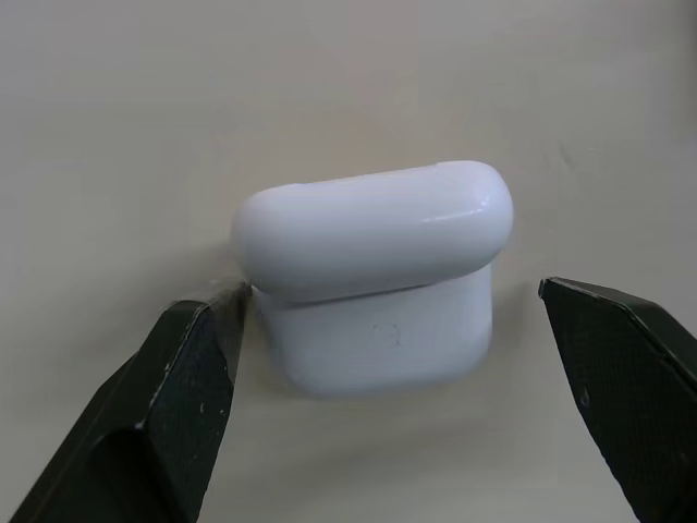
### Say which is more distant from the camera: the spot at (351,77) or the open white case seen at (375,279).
the spot at (351,77)

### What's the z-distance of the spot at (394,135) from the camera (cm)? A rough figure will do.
approximately 10 cm

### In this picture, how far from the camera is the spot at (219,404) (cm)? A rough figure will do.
approximately 8 cm

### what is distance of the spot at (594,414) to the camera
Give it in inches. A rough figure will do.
approximately 3 in

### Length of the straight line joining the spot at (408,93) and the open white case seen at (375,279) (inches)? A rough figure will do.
approximately 2 in

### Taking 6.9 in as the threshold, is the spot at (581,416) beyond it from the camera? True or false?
false

